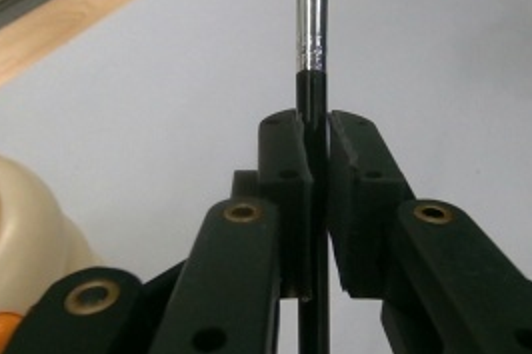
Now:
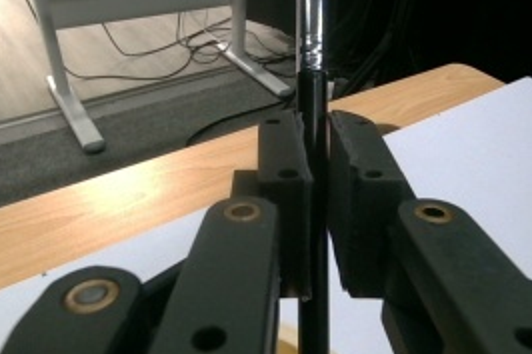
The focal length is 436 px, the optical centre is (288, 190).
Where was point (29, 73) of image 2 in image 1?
out of view
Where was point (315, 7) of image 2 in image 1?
moved
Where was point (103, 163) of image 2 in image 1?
out of view
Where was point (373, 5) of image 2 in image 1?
out of view
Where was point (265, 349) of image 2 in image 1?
on the gripper
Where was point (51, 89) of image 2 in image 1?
out of view
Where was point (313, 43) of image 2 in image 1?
moved
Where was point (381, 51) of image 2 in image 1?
out of view
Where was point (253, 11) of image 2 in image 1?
out of view
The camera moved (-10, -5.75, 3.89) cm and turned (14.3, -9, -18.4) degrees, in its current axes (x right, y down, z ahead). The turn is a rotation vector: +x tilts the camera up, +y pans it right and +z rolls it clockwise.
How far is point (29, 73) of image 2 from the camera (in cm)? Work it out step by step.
In image 1: out of view, so can't triangulate
Estimated depth ≈ 177.3 cm
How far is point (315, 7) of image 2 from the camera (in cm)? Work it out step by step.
In image 1: it moved, so can't triangulate
Estimated depth ≈ 10.4 cm
